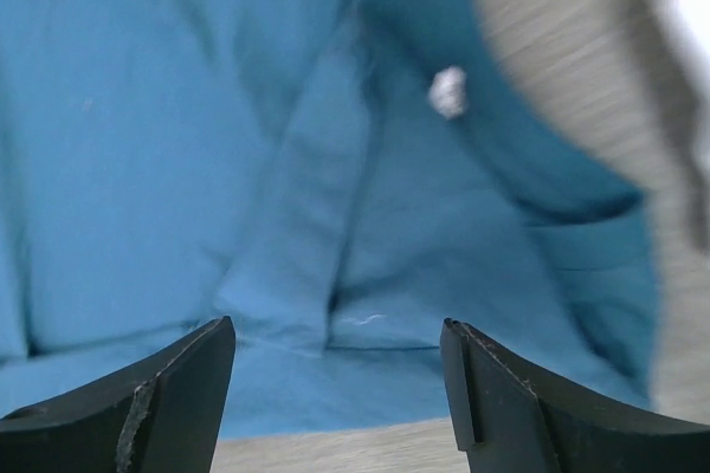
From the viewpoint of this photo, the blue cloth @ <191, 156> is 10 in away.
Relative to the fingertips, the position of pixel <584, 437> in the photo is lower.
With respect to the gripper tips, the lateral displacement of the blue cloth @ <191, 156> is 3 in to the left.
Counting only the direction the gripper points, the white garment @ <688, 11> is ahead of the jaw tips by 3 in.
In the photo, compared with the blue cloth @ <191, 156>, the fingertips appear lower.
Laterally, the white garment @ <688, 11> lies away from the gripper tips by 5 in to the right.
